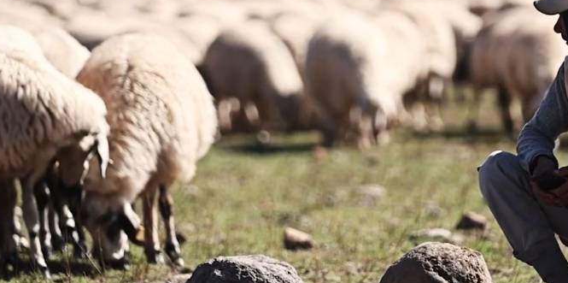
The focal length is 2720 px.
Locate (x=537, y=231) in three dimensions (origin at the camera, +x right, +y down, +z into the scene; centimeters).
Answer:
(117, 41, 1245)

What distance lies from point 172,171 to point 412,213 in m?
4.11

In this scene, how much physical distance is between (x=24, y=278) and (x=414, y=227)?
466 cm

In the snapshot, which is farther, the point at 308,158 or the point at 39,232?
the point at 308,158

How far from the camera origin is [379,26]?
40086mm

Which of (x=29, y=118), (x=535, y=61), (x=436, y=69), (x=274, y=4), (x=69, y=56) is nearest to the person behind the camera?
(x=29, y=118)

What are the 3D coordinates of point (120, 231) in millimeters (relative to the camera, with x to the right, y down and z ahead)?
(-1093, 598, 18132)

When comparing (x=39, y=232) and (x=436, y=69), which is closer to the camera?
(x=39, y=232)

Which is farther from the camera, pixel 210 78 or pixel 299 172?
pixel 210 78

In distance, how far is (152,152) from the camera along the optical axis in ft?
60.9

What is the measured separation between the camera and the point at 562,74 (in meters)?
12.8

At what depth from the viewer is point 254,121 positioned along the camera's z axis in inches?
1585

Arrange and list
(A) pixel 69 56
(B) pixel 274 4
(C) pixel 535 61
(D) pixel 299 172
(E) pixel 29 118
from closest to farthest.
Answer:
(E) pixel 29 118, (A) pixel 69 56, (D) pixel 299 172, (C) pixel 535 61, (B) pixel 274 4

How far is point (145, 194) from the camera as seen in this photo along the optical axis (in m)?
19.4

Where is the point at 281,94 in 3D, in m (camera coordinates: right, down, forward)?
(-0.04, -0.65, 37.45)

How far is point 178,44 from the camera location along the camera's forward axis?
34701mm

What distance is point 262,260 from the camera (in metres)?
14.1

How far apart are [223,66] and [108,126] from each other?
19.7 m

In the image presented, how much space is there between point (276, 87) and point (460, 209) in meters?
14.5

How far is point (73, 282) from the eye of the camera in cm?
1670

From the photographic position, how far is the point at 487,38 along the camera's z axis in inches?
1610

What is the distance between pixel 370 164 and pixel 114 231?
1272cm

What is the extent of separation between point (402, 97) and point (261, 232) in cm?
2180
